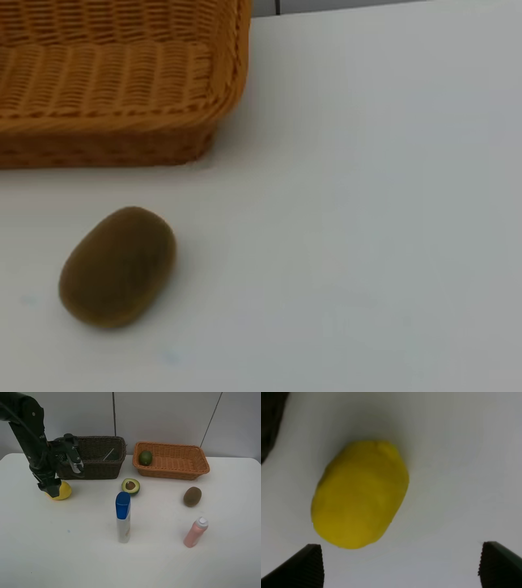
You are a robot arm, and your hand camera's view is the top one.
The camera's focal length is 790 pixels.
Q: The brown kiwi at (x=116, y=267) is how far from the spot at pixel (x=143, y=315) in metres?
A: approx. 0.035 m
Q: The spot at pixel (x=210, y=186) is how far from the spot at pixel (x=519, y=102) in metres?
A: approx. 0.230 m
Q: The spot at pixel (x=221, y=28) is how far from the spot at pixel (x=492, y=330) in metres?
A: approx. 0.303 m
